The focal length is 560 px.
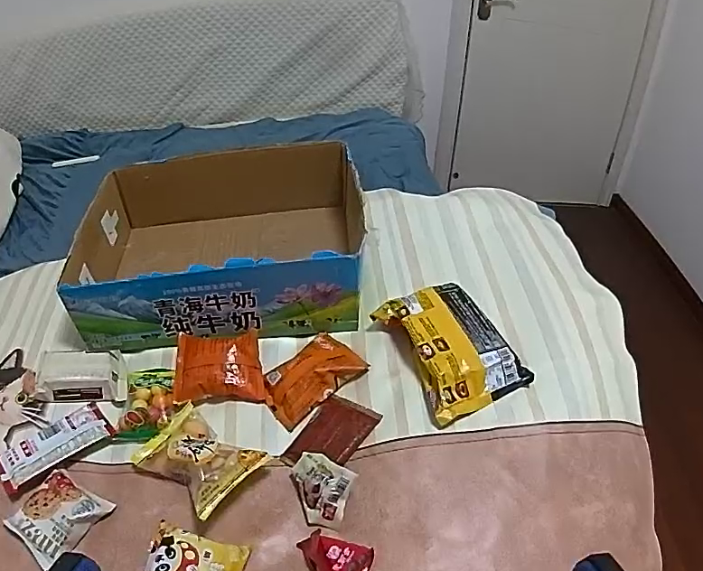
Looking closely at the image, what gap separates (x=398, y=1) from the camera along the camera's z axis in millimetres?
1703

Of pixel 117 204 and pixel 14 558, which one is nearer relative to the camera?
pixel 14 558

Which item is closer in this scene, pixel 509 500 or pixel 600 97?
pixel 509 500

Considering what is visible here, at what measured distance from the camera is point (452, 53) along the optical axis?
190.2 centimetres

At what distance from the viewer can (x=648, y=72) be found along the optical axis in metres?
1.92

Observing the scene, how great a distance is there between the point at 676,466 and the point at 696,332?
0.63 metres

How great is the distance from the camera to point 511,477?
44.5 cm

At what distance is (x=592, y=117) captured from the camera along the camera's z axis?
82.12 inches

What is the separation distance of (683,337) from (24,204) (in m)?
2.18

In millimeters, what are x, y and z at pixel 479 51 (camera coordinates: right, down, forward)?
(460, -868, 1893)

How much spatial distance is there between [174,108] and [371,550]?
1.77 m

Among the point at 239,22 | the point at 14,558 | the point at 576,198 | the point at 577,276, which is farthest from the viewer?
the point at 576,198

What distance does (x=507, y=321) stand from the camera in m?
0.57

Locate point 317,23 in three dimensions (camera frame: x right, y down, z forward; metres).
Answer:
(-0.104, -0.880, 1.720)

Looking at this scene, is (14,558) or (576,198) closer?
(14,558)

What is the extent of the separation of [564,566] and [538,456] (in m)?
0.10

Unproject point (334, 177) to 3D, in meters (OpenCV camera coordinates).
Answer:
(-0.021, -0.144, 0.737)

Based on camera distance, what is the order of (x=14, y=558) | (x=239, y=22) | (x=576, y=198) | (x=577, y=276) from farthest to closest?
1. (x=576, y=198)
2. (x=239, y=22)
3. (x=577, y=276)
4. (x=14, y=558)

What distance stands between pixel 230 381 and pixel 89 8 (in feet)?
5.42

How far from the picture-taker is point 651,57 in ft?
6.13

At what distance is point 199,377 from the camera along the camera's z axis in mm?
518

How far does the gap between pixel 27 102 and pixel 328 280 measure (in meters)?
1.70

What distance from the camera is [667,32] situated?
5.770 feet
